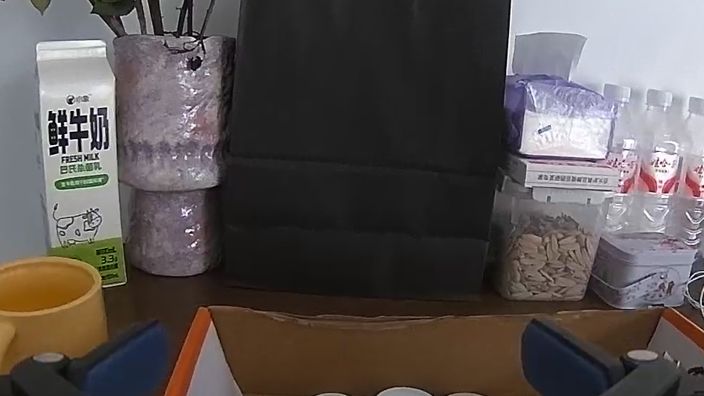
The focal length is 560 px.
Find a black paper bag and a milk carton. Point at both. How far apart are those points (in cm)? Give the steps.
Black paper bag: pixel (368, 129), depth: about 50.7 cm
Milk carton: pixel (80, 158), depth: about 45.5 cm
Gap across the image: about 25.8 cm
Depth gap = 50.7 - 45.5 = 5.2 cm
Total distance = sqrt(gap across the image^2 + depth gap^2) = sqrt(25.8^2 + 5.2^2) = 26.3 cm
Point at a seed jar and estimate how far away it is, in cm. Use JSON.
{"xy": [545, 248], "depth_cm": 51.7}
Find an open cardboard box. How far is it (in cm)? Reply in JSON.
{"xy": [350, 345], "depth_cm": 33.6}
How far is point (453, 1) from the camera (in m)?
0.480
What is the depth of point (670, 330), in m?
0.338
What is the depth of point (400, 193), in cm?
51.6
